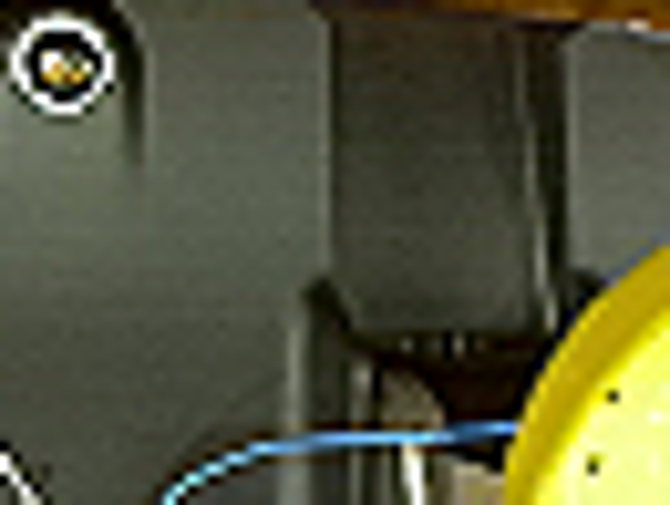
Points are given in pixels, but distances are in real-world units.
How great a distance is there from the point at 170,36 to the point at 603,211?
13.49 inches

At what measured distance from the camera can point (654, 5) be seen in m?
1.075

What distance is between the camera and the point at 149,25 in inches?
22.00

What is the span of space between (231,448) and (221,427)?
1.4 cm

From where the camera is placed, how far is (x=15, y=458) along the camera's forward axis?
52.6 centimetres

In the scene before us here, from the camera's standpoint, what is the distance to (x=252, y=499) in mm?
570

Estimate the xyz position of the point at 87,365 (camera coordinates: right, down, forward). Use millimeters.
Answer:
(-142, 64, 542)

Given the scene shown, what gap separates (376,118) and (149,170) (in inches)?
7.05

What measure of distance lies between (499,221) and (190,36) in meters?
0.269

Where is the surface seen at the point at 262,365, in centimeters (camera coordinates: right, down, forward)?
(-4.4, 6.9, 57.8)

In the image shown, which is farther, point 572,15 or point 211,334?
point 572,15

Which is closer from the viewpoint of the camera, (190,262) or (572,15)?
(190,262)

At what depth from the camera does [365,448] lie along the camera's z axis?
1.826 feet

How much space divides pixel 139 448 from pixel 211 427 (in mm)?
43

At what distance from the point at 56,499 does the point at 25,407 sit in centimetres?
5.5

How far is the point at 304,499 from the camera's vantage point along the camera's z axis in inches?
22.60

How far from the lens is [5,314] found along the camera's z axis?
20.70 inches

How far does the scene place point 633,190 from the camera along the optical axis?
70.8 cm

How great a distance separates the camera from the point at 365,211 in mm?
648

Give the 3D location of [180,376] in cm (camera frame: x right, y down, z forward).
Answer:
(-9.2, 7.3, 56.1)
